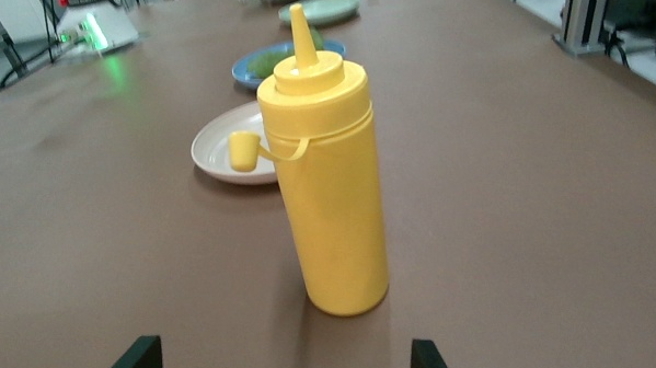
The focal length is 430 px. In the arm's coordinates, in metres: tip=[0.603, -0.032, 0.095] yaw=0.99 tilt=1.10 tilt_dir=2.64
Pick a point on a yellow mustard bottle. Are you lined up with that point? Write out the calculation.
Yellow mustard bottle: pixel (313, 99)
Going straight down, the gripper lands: below the image
Gap right in the image ≈ 0.021 m
Gap up in the image ≈ 0.095 m
Image right, in the arm's axes = (cos(yaw), sin(yaw)) = (cos(0.99), sin(0.99)) = (0.549, 0.836)
Image up, in the arm's axes = (-sin(yaw), cos(yaw)) = (-0.836, 0.549)
Move = gap right × image right + gap up × image up = 0.021 × (0.549, 0.836) + 0.095 × (-0.836, 0.549) = (-0.068, 0.070) m
Target = tip + move = (0.603, -0.032) + (-0.068, 0.070) = (0.535, 0.038) m
Length of the move = √((-0.068)² + 0.070²) = 0.098 m
Lined up (within 0.02 m)? 0.098 ≥ 0.02, so no
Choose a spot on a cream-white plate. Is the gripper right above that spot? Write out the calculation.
Cream-white plate: pixel (209, 147)
Going straight down, the gripper lands: below the image
Gap right in the image ≈ -0.133 m
Gap up in the image ≈ 0.367 m
Image right, in the arm's axes = (cos(yaw), sin(yaw)) = (cos(0.99), sin(0.99)) = (0.549, 0.836)
Image up, in the arm's axes = (-sin(yaw), cos(yaw)) = (-0.836, 0.549)
Move = gap right × image right + gap up × image up = -0.133 × (0.549, 0.836) + 0.367 × (-0.836, 0.549) = (-0.380, 0.090) m
Target = tip + move = (0.603, -0.032) + (-0.380, 0.090) = (0.223, 0.058) m
Length of the move = √((-0.380)² + 0.090²) = 0.391 m
Lined up (within 0.02 m)? 0.391 ≥ 0.02, so no
